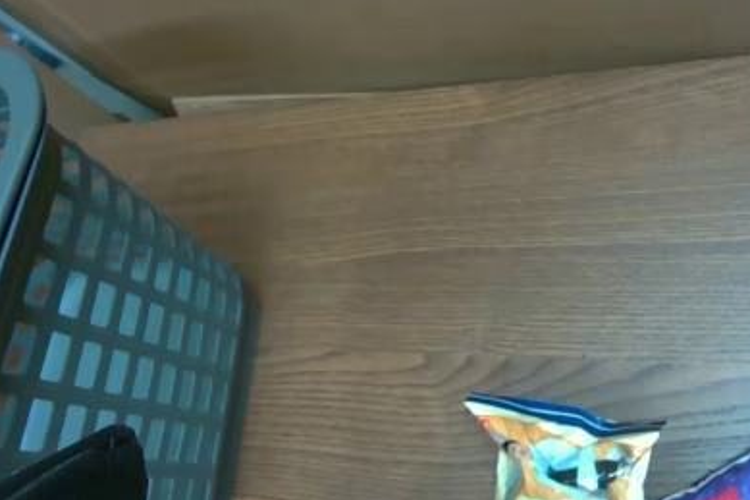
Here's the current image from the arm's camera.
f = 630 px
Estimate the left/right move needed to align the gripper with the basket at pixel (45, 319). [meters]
left 0.224 m
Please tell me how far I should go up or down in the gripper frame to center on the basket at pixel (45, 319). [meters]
down 0.113 m
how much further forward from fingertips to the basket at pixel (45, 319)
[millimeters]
about 211 mm
